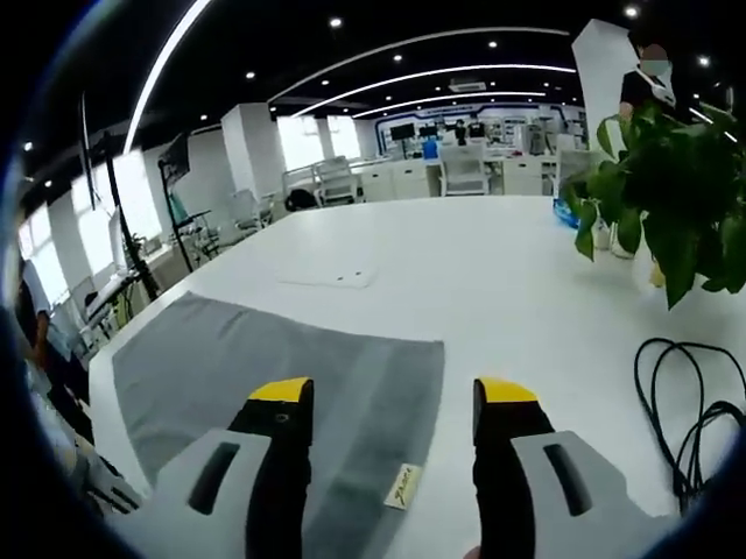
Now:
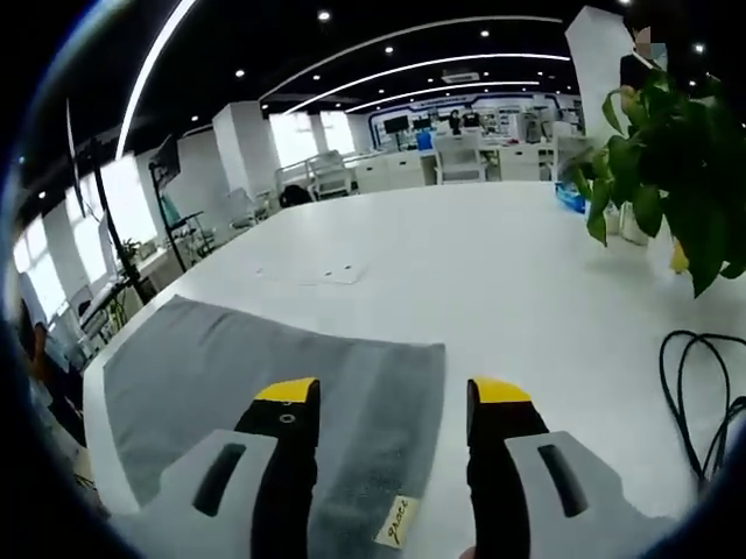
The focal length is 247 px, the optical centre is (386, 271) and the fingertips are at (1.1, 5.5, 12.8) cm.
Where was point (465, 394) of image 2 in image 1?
[471, 392]
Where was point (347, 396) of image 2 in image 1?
[358, 384]
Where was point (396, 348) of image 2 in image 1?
[401, 344]
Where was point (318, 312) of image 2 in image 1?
[331, 312]
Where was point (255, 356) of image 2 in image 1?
[274, 350]
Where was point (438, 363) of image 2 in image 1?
[437, 357]
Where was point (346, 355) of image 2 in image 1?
[357, 350]
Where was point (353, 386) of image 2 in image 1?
[363, 376]
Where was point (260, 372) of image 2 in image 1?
[278, 364]
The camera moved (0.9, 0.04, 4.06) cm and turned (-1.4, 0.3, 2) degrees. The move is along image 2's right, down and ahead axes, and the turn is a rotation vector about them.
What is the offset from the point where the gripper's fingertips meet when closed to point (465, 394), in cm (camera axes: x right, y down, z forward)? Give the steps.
Match in image 1: (471, 392)
Lens distortion: too large to triangulate
Estimated depth: about 17.5 cm
Right of the camera: about 6.5 cm
Down from the camera: about 10.0 cm
From the fingertips = (right, down, depth) - fingertips = (6.5, 10.0, 17.5) - (1.1, 5.5, 12.8) = (5.4, 4.5, 4.7) cm
Between the fingers? no
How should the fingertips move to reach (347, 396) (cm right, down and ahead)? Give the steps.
Match in image 1: (358, 384)
Lens distortion: too large to triangulate
Estimated depth: about 19.5 cm
Right of the camera: about -3.4 cm
Down from the camera: about 11.0 cm
From the fingertips = (right, down, depth) - fingertips = (-3.4, 11.0, 19.5) - (1.1, 5.5, 12.8) = (-4.5, 5.5, 6.7) cm
Between the fingers? no
